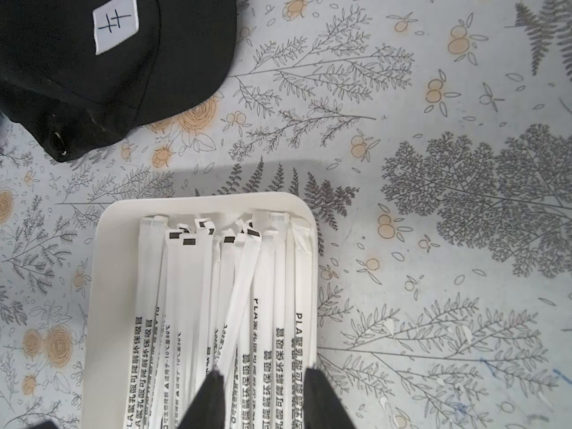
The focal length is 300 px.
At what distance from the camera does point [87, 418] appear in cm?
Measured from the camera, point [87, 418] is 22.2 cm away.

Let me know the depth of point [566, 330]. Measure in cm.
The z-distance from the camera to point [566, 330] is 18.6 cm.

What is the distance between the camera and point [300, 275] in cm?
The distance between the lens and point [300, 275] is 22.3 cm.

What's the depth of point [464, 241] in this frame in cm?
From where the picture was taken, point [464, 241] is about 20.5 cm away.

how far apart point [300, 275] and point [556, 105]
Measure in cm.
Straight-line distance, point [300, 275] to point [556, 105]: 19.4 cm.

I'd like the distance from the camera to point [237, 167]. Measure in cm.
Looking through the camera, point [237, 167] is about 25.5 cm away.

